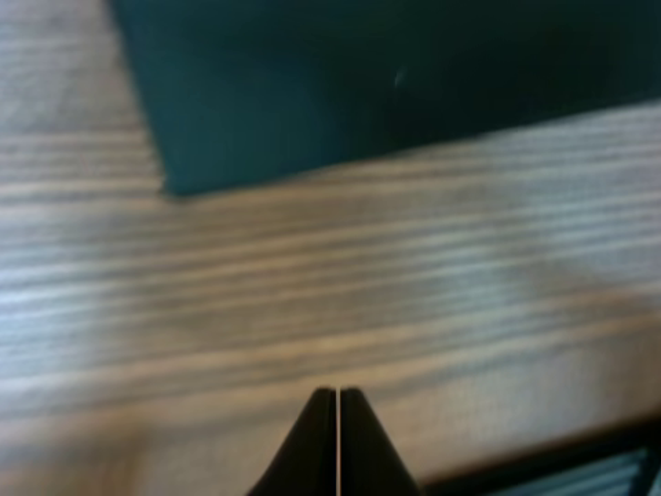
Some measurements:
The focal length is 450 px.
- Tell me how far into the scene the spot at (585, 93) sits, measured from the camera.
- Approx. 18 centimeters.
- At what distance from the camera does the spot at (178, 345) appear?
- Approx. 19 centimeters.
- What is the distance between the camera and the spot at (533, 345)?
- Approx. 24 centimeters.
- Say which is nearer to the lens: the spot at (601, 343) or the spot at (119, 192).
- The spot at (119, 192).
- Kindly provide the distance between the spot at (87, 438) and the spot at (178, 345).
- Approx. 6 centimeters.
